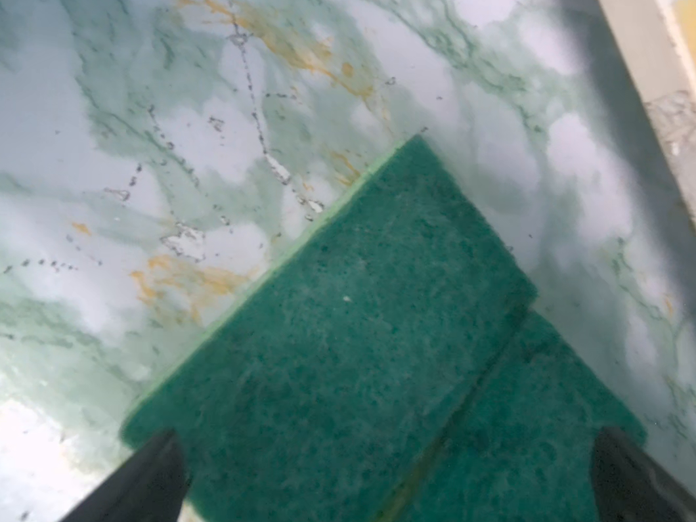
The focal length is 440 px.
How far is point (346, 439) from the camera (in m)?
0.13
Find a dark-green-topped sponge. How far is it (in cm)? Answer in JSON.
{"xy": [319, 389], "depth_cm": 12.9}
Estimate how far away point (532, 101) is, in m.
0.19
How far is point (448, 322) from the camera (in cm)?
14.4
